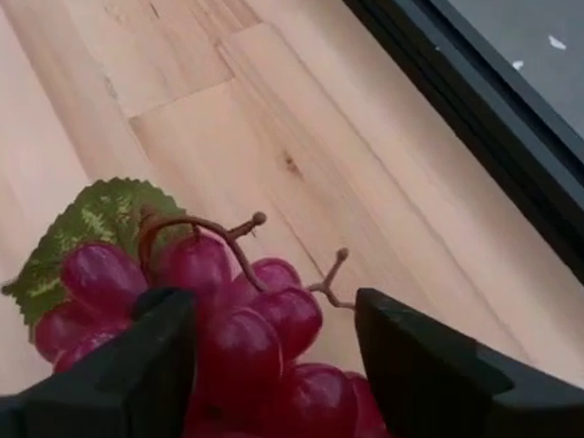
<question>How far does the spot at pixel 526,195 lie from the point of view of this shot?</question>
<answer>Approx. 0.168 m.</answer>
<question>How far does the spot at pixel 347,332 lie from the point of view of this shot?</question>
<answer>Approx. 0.139 m.</answer>
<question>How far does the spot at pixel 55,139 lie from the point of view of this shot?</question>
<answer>Approx. 0.148 m.</answer>
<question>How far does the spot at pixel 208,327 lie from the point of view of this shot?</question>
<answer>Approx. 0.090 m.</answer>
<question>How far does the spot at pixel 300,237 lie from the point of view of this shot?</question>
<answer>Approx. 0.150 m.</answer>
